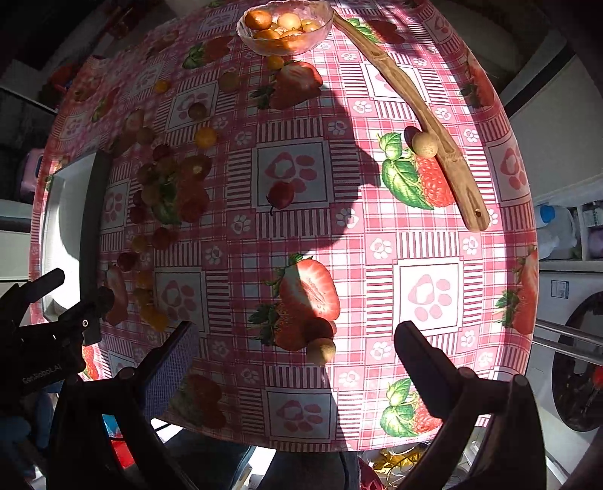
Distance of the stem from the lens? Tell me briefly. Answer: 0.208 m, roughly.
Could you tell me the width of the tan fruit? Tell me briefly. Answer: I'd put it at 0.024 m.
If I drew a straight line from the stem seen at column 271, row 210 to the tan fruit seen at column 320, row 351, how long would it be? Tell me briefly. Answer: Approximately 0.130 m.
